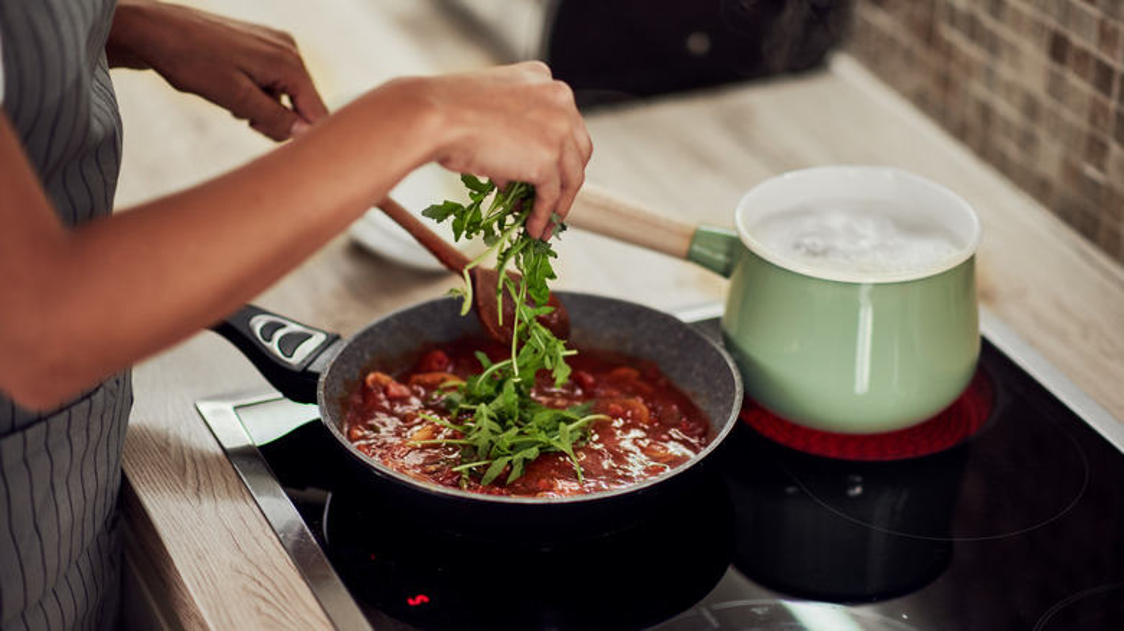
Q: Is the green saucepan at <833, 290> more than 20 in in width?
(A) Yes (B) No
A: B
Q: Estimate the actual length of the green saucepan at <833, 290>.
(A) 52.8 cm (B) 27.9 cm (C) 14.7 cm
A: B
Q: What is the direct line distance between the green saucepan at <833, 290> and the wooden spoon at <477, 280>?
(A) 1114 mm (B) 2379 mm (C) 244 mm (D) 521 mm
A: C
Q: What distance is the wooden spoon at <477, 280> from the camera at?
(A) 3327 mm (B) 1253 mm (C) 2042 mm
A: B
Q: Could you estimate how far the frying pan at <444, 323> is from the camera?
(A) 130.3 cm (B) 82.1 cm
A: A
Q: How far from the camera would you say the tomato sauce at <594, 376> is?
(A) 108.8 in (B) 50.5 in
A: B
